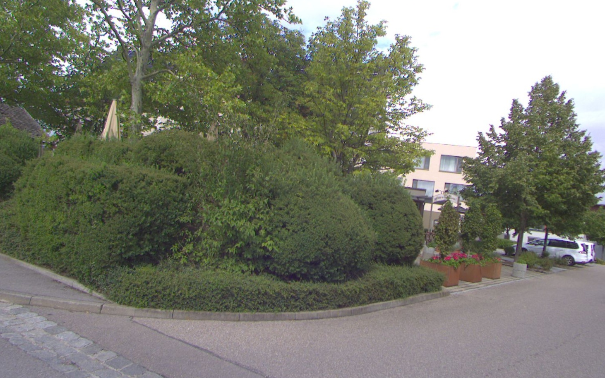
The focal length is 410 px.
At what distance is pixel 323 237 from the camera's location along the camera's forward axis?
5492mm

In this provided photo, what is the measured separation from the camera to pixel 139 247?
5.23 m

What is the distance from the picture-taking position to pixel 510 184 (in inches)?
713

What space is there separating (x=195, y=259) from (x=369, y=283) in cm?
267

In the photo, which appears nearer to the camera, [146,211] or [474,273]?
[146,211]

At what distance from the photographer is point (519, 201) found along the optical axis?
18.5m

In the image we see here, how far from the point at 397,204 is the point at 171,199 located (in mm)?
4304

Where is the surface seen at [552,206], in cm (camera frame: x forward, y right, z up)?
(1918, 1208, -82)

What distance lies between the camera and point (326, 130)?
14986mm

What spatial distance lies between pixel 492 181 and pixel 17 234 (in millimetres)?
18908

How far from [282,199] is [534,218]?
19.2 metres

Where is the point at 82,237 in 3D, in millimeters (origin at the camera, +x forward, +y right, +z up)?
(5103, -2686, -572)

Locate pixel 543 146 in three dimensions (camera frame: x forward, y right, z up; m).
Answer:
(18.36, 11.05, 1.88)

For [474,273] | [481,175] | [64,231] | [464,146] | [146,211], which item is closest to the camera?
[146,211]

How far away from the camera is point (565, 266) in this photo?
22.4 meters

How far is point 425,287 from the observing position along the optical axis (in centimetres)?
808

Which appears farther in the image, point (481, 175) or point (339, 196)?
point (481, 175)

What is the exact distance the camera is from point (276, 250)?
5419mm

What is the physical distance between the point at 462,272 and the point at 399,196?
487cm

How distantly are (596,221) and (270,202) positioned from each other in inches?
982

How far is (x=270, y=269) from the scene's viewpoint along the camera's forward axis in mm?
5937

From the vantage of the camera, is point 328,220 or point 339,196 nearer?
point 328,220

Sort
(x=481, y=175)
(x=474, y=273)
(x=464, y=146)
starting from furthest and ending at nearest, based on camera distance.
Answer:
(x=464, y=146) > (x=481, y=175) > (x=474, y=273)
